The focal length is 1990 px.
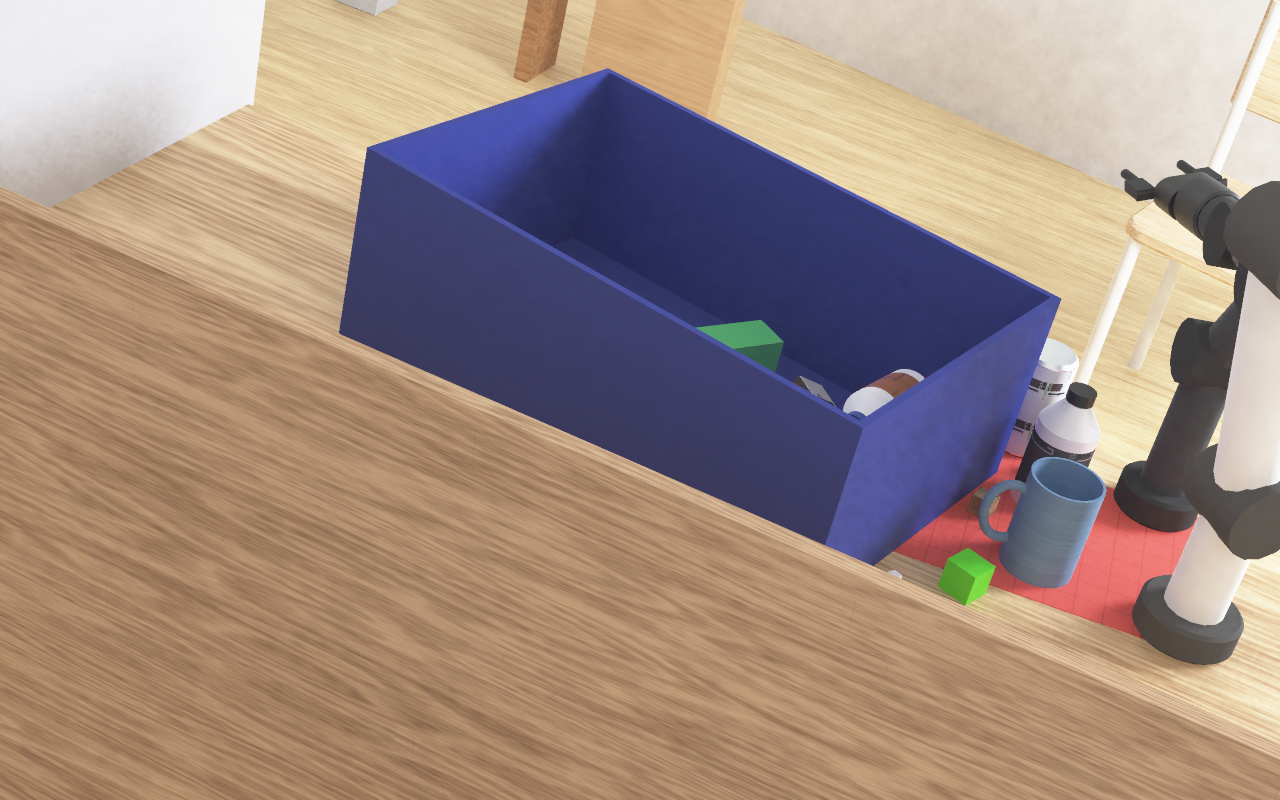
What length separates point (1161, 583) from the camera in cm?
197.2

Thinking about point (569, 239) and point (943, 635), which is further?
point (569, 239)

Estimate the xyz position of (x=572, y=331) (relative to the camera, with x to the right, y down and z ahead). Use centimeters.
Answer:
(-6.5, -6.6, 190.7)

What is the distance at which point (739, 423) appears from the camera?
1.821 metres

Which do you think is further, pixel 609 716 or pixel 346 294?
pixel 346 294

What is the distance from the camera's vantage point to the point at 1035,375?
2130 mm

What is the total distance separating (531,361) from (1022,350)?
0.497 metres

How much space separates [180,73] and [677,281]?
63.4cm

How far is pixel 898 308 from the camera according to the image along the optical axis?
2148 mm

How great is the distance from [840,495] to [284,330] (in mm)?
510

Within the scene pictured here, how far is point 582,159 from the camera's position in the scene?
2323 millimetres

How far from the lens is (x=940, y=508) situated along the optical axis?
204.5 cm

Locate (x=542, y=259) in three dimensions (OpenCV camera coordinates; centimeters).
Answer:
(-9.3, -13.4, 190.0)

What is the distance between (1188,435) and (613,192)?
713mm

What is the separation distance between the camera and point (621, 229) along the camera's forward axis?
2343 mm

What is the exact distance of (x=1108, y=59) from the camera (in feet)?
15.915

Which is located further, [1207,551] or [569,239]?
[569,239]

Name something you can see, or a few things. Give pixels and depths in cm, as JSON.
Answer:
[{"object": "mug", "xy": [1047, 521], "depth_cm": 194.7}]
